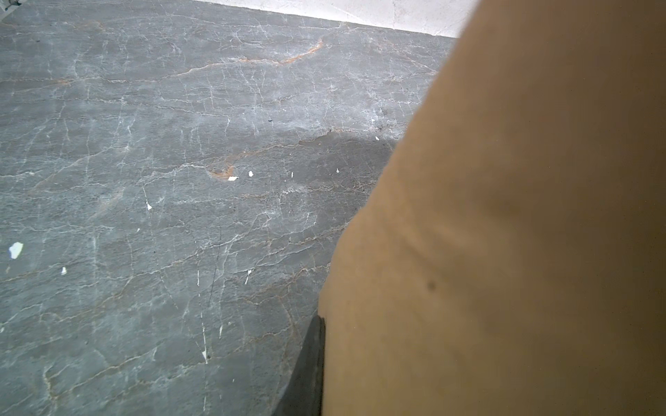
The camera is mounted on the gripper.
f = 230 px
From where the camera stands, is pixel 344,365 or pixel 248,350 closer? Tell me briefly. Going with pixel 344,365.
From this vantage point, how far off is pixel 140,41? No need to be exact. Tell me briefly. Roughly 26 cm.
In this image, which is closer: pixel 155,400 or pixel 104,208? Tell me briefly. Looks like pixel 155,400.
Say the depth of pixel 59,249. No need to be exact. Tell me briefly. It's 15 cm away.
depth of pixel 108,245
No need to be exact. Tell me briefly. Roughly 15 cm.
